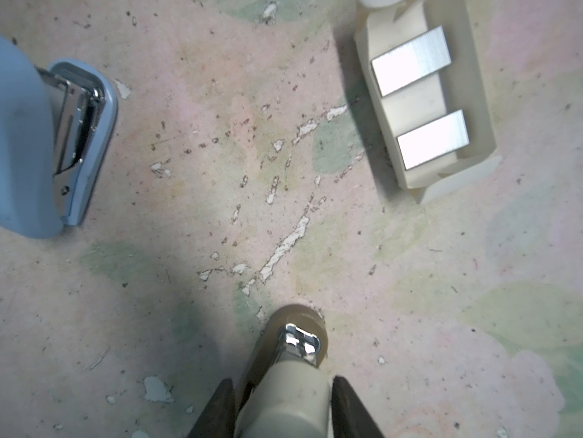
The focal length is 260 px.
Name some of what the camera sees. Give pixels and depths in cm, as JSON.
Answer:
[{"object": "tray", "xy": [414, 104], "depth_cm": 10.0}]

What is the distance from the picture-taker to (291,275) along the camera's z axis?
0.115 meters

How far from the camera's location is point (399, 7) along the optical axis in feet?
0.310

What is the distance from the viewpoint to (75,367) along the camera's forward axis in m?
0.123

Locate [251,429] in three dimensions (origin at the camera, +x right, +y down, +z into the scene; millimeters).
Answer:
(-11, 53, 67)

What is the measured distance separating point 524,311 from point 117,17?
0.658 feet

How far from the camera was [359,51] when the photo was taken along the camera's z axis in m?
0.099

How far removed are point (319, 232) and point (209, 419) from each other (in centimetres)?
7.2

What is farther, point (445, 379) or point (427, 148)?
point (445, 379)

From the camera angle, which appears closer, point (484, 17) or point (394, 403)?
point (484, 17)

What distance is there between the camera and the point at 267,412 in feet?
0.219

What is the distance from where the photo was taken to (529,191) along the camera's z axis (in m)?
0.109

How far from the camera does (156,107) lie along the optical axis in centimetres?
10.6

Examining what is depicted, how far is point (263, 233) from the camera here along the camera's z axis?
4.43 inches

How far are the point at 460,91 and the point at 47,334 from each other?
0.671 feet

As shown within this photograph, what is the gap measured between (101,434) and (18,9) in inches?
7.19

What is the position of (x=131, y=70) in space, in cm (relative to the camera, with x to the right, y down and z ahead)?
(-6.3, -5.4, 10.4)

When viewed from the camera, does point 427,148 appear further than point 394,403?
No
